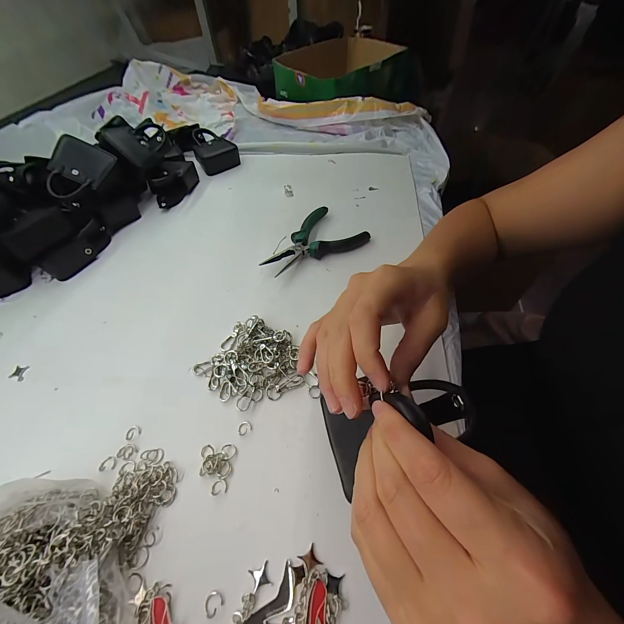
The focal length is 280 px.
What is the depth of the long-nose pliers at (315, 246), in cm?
40.3
